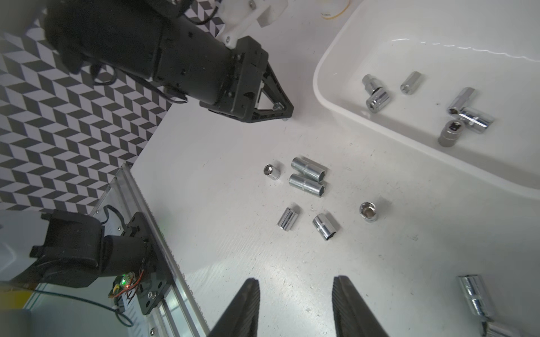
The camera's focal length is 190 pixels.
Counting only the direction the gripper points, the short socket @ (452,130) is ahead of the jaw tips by 12.1cm.
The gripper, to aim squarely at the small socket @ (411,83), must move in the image up.
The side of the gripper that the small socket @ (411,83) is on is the right.
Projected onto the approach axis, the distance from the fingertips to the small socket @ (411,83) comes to 17.9cm.
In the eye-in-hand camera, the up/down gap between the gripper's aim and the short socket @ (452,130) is 4.2cm up.
